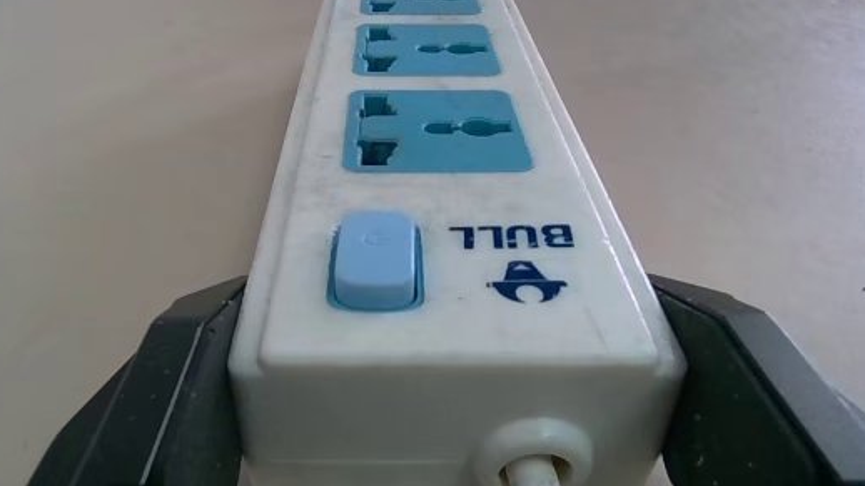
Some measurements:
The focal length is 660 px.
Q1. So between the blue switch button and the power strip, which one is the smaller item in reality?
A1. The blue switch button

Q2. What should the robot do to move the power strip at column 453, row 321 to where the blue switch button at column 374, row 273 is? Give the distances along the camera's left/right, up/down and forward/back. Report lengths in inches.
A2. 0.4 inches to the left; 0.2 inches up; 0.1 inches forward

